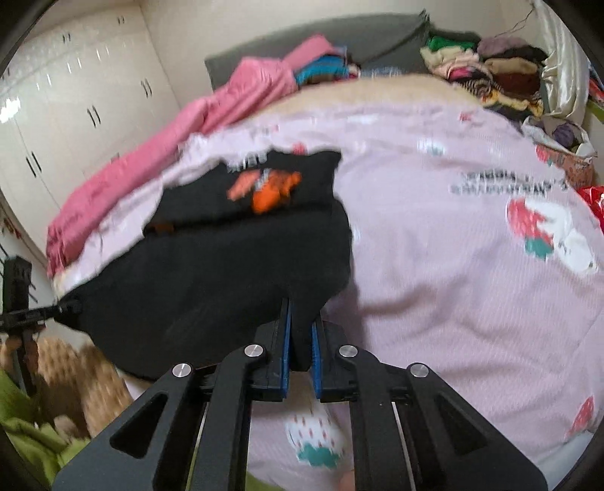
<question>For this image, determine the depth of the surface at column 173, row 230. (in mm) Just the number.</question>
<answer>370</answer>
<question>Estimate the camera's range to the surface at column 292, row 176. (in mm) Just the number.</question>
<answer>354</answer>
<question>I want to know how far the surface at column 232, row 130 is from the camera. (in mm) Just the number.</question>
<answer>795</answer>
